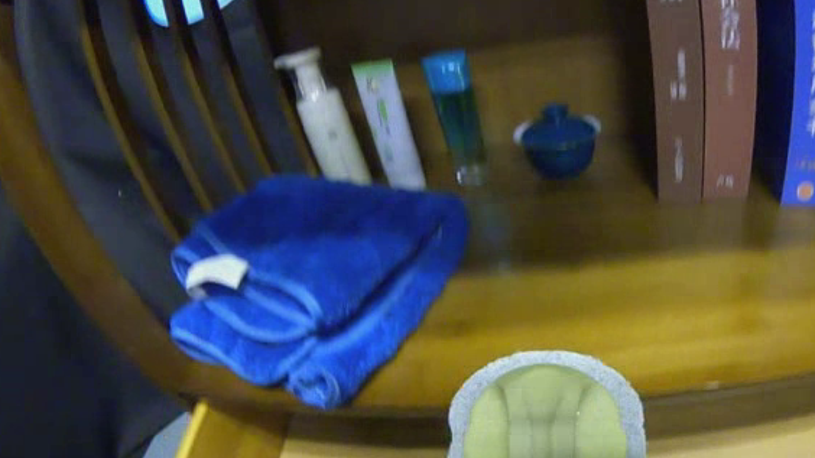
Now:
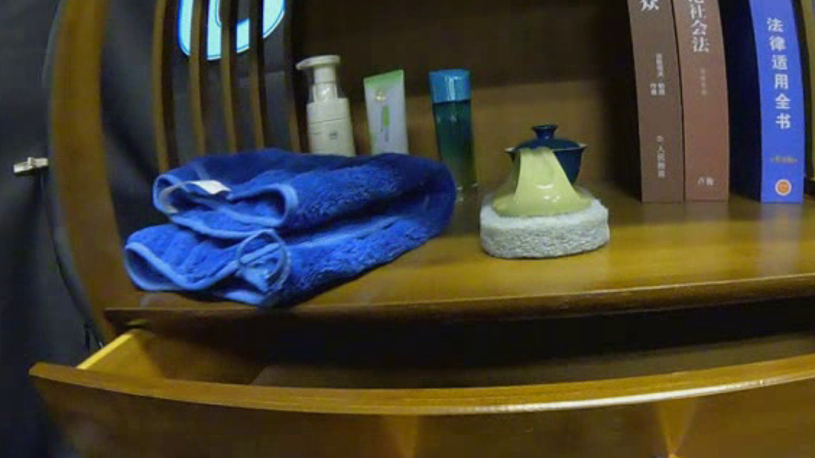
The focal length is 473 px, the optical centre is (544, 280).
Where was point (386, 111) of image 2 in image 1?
[382, 104]
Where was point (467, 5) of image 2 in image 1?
out of view
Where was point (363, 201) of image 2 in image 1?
[380, 280]
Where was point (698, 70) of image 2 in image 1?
[725, 67]
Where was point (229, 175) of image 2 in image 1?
[241, 235]
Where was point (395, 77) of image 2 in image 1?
[384, 65]
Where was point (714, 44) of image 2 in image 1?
[746, 35]
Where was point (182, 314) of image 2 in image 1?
[245, 399]
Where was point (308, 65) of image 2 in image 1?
[288, 64]
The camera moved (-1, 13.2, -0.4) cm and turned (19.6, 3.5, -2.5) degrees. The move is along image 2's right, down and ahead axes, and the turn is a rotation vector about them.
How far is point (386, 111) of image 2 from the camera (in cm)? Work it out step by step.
Match in image 1: (382, 104)
Lens distortion: too large to triangulate
Depth ≈ 40.1 cm
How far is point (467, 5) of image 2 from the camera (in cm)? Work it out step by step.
Match in image 1: out of view, so can't triangulate
Depth ≈ 43.9 cm
